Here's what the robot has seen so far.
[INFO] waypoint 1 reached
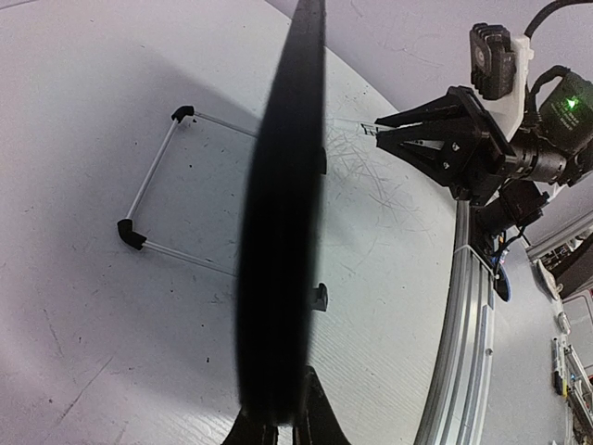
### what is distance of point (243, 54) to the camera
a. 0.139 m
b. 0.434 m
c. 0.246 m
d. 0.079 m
b

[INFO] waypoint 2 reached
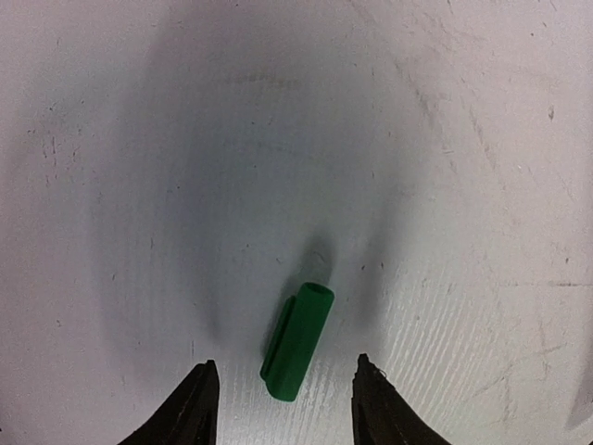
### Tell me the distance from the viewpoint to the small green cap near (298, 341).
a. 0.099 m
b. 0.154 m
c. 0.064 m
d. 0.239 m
a

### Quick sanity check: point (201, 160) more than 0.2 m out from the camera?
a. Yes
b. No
b

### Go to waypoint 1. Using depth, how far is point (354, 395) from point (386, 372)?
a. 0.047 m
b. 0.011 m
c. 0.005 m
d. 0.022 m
a

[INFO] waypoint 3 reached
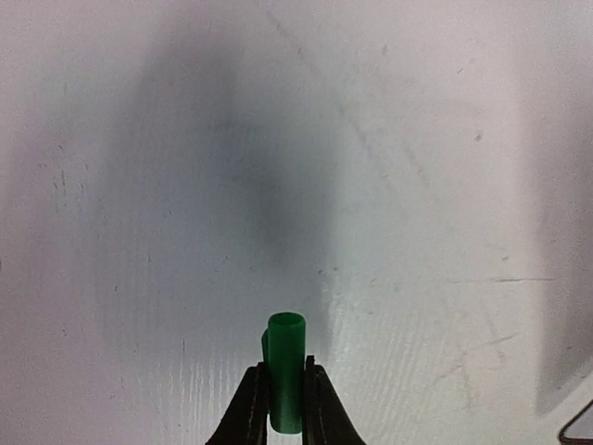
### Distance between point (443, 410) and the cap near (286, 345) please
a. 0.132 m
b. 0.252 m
a

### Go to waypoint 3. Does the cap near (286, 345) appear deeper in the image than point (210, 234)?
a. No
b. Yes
a

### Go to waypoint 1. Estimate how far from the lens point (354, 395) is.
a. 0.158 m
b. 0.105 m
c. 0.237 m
c

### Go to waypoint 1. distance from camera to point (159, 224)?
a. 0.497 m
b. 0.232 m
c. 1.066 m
b

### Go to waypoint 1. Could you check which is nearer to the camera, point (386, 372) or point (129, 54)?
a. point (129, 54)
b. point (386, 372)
b

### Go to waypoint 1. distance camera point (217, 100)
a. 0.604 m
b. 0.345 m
b

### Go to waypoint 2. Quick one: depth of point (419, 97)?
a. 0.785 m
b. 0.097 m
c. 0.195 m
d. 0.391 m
b

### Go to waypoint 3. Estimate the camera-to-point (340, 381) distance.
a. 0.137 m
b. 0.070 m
a

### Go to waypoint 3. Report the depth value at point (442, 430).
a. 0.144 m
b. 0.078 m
a

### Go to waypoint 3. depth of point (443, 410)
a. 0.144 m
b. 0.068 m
a

